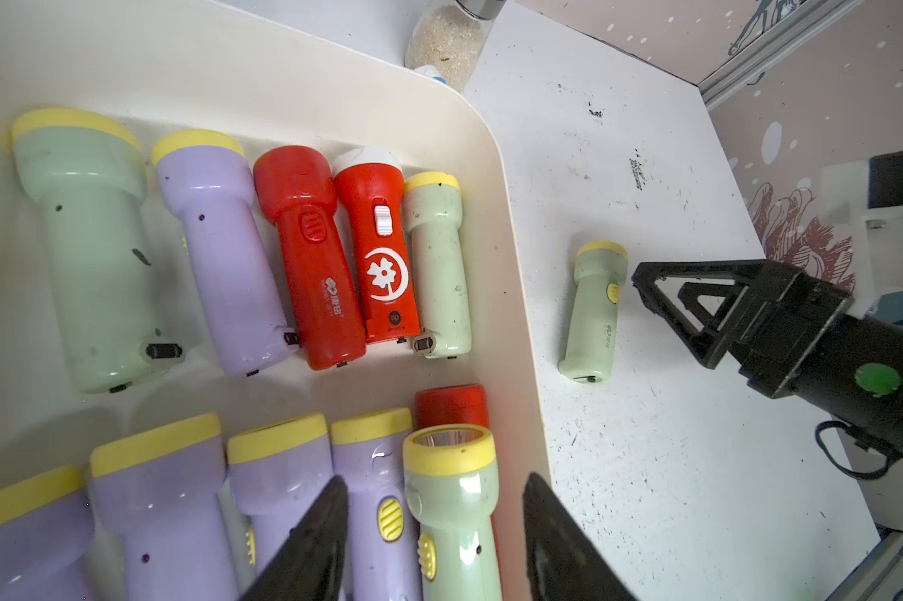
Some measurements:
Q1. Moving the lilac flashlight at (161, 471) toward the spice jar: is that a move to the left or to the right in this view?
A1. right

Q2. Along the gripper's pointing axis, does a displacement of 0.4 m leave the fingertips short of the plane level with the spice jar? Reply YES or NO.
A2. NO

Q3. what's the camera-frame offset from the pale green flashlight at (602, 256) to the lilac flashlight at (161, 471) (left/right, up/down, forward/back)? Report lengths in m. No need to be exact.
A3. left: 0.26; down: 0.10; back: 0.17

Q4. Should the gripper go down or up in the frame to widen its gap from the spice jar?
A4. down

